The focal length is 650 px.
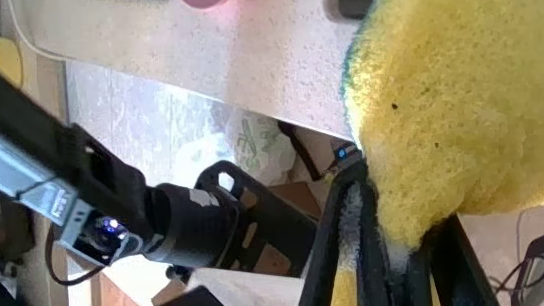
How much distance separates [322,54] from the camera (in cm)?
58.8

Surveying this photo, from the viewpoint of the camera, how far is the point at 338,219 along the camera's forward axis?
0.389ft

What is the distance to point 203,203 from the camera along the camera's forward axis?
2.310 feet

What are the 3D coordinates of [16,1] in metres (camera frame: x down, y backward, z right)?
(-0.283, -1.296, -0.483)

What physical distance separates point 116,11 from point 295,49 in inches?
16.04

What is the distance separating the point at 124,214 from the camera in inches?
24.15

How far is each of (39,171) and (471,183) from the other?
471 millimetres

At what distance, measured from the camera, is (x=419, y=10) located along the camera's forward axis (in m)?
0.111

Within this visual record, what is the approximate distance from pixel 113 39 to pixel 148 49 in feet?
0.365

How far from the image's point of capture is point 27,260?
1.528 m

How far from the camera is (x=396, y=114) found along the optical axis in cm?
11.1

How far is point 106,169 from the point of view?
601mm

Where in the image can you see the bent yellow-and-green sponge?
(502, 40)

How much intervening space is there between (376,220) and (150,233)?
57.1 cm

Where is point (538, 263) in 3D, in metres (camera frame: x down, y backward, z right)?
(0.203, -1.146, 0.490)
